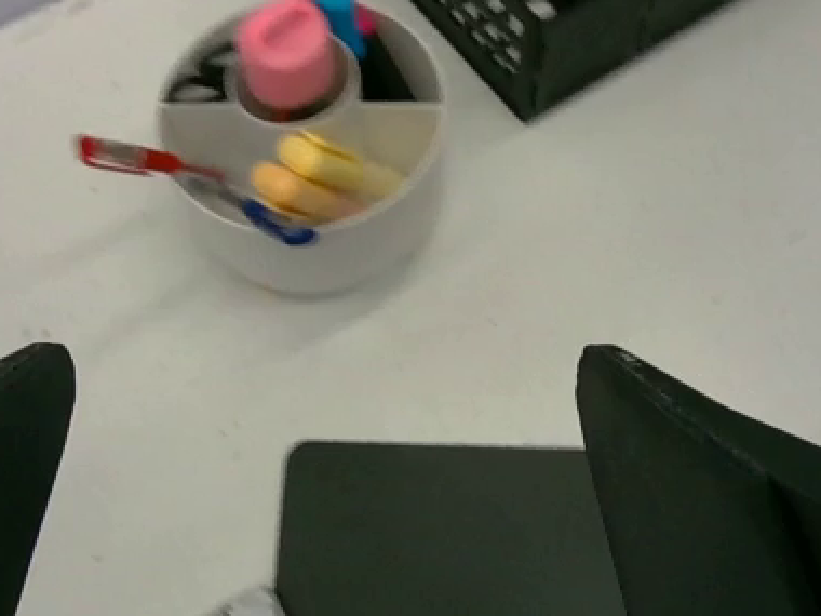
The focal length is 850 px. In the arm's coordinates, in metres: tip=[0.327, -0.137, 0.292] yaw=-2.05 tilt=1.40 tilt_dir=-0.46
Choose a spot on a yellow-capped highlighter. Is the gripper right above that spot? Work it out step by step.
Yellow-capped highlighter: pixel (322, 163)
Where the gripper would land: (394, 602)
Error right in the image ≈ -0.022 m
Error up in the image ≈ 0.162 m
Image right, in the arm's axes = (cos(yaw), sin(yaw)) = (cos(-2.05), sin(-2.05)) = (-0.461, -0.887)
Image up, in the arm's axes = (-sin(yaw), cos(yaw)) = (0.887, -0.461)
Move = error right * image right + error up * image up = -0.022 * (-0.461, -0.887) + 0.162 * (0.887, -0.461) = (0.154, -0.055) m
Goal = tip + move = (0.327, -0.137) + (0.154, -0.055) = (0.481, -0.192) m
Length of the move = sqrt(0.154^2 + (-0.055)^2) = 0.164 m
Lined up (within 0.02 m)? 0.164 >= 0.02, so no
